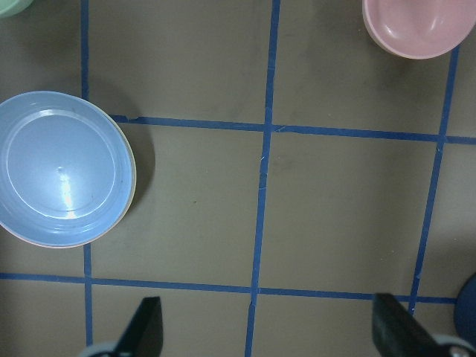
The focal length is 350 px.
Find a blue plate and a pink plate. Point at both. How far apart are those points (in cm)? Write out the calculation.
Blue plate: at (68, 166), depth ≈ 47.3 cm
Pink plate: at (413, 29), depth ≈ 43.7 cm
Offset in the image plane ≈ 48.6 cm
Depth offset = 47.3 − 43.7 = 3.6 cm
Total distance = √(offset in the image plane² + depth offset²) = √(48.6² + 3.6²) = 48.7 cm
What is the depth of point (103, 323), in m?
0.526
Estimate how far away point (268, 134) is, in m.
0.471
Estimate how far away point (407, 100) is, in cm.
46.3
